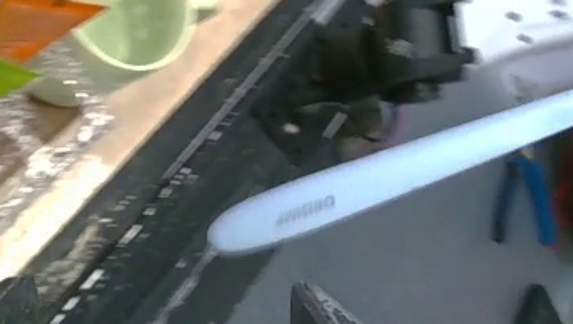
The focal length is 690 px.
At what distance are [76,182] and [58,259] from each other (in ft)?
0.181

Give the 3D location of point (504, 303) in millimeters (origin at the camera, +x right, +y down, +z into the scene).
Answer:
(248, 165, 835)

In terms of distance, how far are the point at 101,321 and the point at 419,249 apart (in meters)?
0.372

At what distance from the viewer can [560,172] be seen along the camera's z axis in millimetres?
934

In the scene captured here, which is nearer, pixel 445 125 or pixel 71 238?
pixel 71 238

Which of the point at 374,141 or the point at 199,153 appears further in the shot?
the point at 374,141

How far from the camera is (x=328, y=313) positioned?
119mm

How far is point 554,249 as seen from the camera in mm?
930

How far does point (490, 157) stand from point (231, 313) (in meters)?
0.397

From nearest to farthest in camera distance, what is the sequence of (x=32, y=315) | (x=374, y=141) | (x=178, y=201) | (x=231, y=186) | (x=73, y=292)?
(x=32, y=315) < (x=73, y=292) < (x=178, y=201) < (x=231, y=186) < (x=374, y=141)

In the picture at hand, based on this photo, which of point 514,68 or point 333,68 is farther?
point 514,68

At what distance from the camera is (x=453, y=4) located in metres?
0.546

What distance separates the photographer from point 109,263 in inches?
19.02

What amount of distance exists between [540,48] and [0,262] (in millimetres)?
421

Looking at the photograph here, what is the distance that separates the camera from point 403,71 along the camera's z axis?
552mm

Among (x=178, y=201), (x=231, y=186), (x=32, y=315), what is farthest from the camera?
(x=231, y=186)

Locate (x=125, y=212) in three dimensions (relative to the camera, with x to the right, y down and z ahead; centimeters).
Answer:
(-12.0, 3.8, 50.2)

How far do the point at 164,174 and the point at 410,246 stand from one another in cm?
30.1

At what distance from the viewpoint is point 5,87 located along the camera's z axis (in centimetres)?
28.2

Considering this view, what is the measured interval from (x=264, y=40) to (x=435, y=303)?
332mm

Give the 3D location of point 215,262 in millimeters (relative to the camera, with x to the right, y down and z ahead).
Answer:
(-57, 80, 545)

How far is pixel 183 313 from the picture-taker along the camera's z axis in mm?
517

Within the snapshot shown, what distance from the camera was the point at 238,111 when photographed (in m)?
0.586
